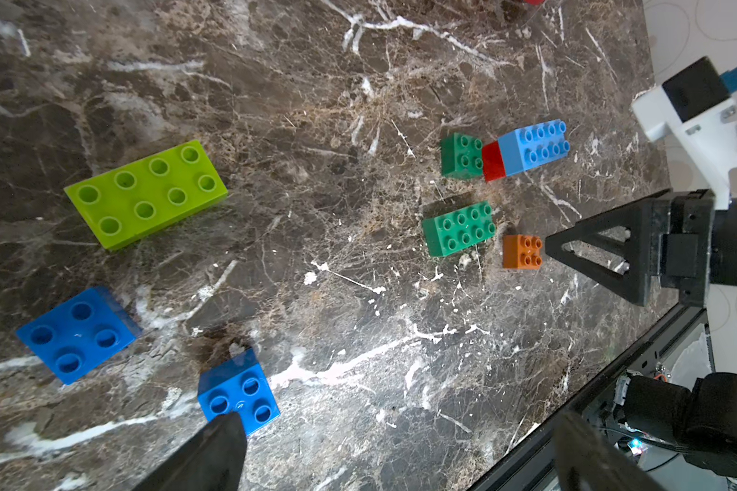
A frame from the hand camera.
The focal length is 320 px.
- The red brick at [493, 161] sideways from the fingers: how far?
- 9.2 centimeters to the right
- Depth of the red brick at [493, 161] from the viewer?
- approximately 29.7 centimeters
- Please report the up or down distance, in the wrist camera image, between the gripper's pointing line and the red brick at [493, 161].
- 2.3 centimeters up
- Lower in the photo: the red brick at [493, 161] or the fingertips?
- the fingertips
